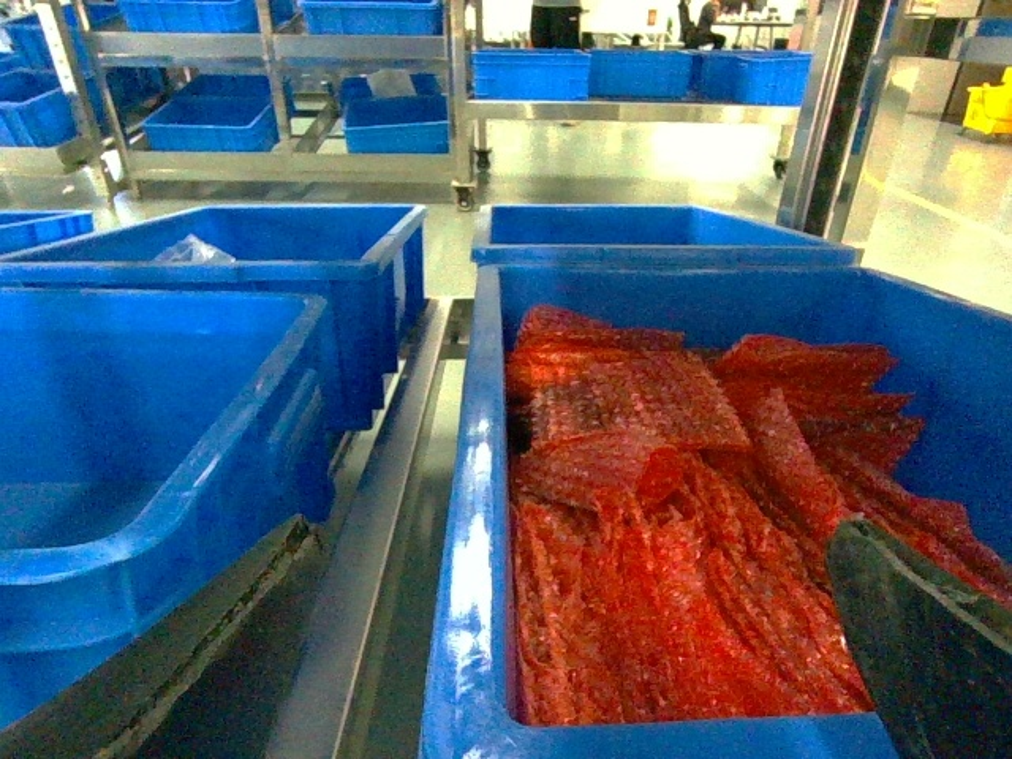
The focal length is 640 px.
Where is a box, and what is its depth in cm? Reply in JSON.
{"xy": [577, 233], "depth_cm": 99.6}
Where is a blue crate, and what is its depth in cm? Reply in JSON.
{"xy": [163, 490], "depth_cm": 22.1}
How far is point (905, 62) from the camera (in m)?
0.742
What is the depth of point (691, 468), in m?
0.377
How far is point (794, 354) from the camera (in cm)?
49.1
